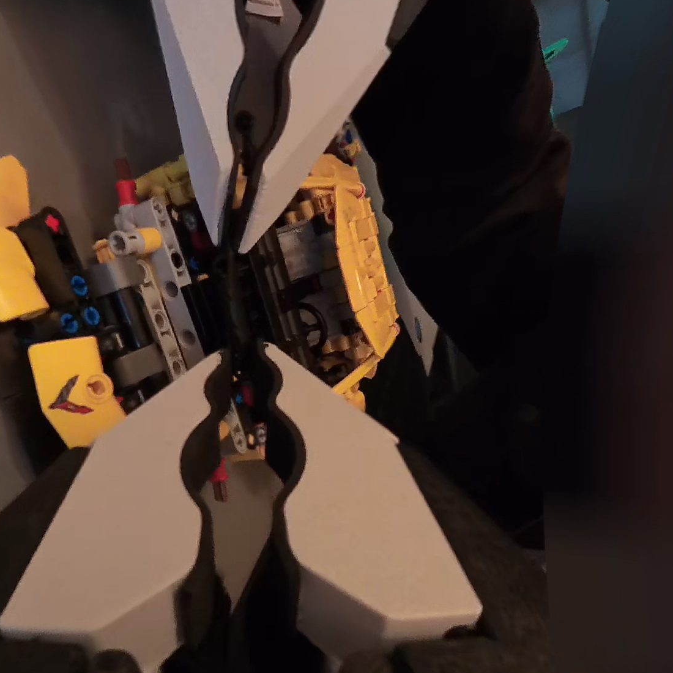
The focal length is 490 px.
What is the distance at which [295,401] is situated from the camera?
10.8 cm

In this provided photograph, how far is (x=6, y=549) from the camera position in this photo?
0.206 ft

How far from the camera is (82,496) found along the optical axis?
74 millimetres

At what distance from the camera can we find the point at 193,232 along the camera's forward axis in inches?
6.09

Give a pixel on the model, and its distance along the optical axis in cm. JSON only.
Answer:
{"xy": [172, 293], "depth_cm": 13.9}

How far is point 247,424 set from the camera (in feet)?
0.548

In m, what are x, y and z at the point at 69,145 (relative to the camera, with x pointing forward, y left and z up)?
(0.157, 0.088, 0.062)

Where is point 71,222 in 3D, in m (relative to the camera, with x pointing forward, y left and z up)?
(0.150, 0.085, 0.036)

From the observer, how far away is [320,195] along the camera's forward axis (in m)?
0.197

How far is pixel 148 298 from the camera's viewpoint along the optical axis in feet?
0.432

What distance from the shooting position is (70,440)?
9.5cm

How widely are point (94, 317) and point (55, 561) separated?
0.247 ft
